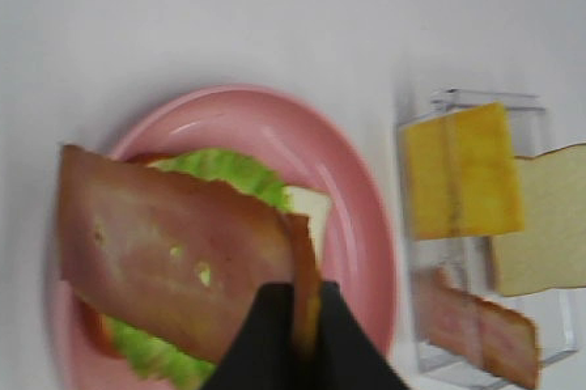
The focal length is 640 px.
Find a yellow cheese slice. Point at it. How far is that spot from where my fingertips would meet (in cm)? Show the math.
Where the fingertips would meet: pixel (291, 328), depth: about 12.1 cm
Yellow cheese slice: pixel (465, 193), depth: about 41.5 cm
Forward = object depth - fingertip depth = 41.5 - 12.1 = 29.4 cm
Right of the fingertips: about 11.1 cm
Down from the fingertips: about -1.0 cm
Total distance = sqrt(forward^2 + right^2 + down^2) = sqrt(29.4^2 + 11.1^2 + (-1.0)^2) = 31.4 cm
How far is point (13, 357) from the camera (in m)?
0.28
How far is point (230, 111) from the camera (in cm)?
35.3
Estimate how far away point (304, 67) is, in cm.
41.4
